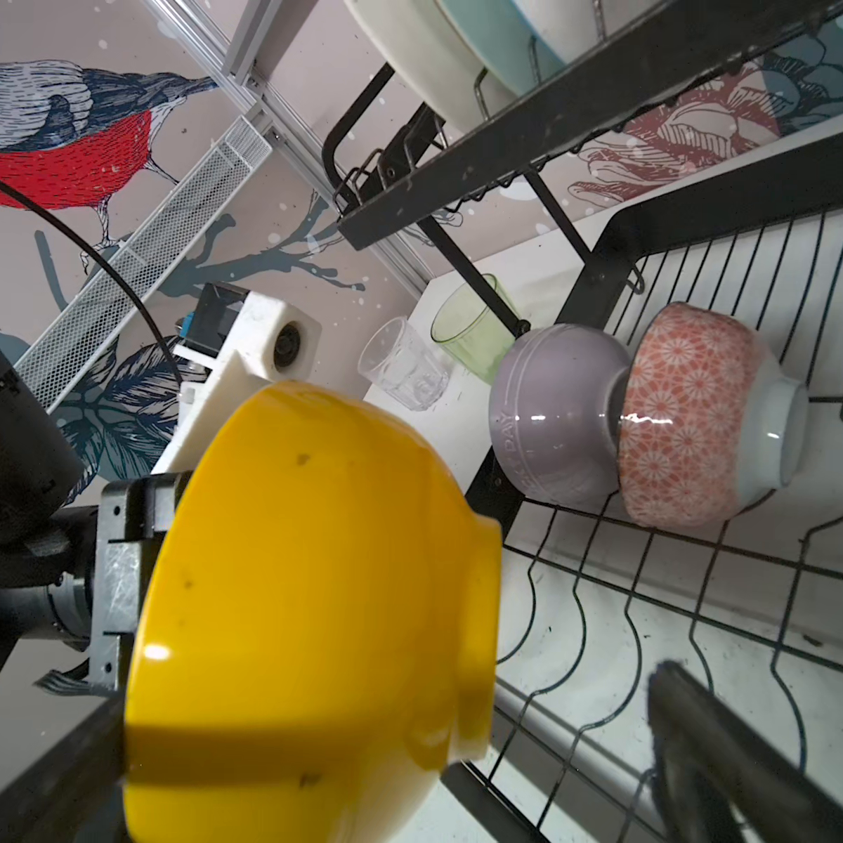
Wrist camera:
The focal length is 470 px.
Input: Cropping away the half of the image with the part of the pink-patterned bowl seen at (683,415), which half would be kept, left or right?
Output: left
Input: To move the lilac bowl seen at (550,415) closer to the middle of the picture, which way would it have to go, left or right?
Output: left
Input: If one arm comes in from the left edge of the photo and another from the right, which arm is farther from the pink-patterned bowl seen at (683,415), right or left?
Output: left
